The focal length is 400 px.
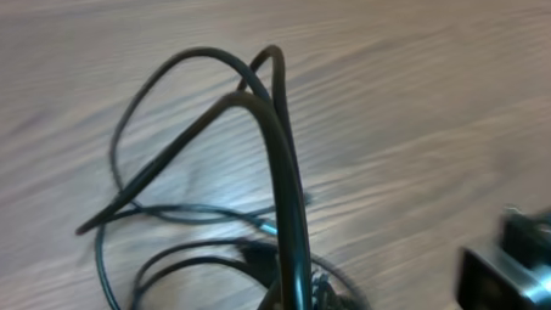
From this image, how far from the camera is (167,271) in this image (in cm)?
32.2

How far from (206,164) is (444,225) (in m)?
0.24

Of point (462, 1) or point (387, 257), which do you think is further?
point (462, 1)

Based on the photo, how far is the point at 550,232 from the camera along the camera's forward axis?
0.16 m

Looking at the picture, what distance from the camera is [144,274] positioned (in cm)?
31.8

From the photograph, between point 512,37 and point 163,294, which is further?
point 512,37

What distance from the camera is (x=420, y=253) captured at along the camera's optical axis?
375 mm

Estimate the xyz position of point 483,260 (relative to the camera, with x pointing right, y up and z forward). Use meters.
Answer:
(0.096, -0.049, 0.174)

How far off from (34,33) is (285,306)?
1.225ft

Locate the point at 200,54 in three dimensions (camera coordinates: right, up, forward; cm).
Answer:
(-7.0, 9.5, 38.1)

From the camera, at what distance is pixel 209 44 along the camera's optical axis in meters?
0.39

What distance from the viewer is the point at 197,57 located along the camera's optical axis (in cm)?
38.3

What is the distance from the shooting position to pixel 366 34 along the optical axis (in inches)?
17.25

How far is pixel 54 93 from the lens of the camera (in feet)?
1.13

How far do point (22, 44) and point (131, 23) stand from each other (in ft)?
0.29

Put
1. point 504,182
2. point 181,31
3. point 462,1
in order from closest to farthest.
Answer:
1. point 181,31
2. point 504,182
3. point 462,1

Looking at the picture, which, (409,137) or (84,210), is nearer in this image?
(84,210)

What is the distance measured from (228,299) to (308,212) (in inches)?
4.02

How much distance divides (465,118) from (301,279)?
0.42 metres

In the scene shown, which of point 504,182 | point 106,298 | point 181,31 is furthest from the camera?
point 504,182

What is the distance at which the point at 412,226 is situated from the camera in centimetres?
38.2

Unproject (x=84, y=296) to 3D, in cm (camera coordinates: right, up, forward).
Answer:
(-14.1, -10.5, 30.5)

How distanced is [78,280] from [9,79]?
17.3cm
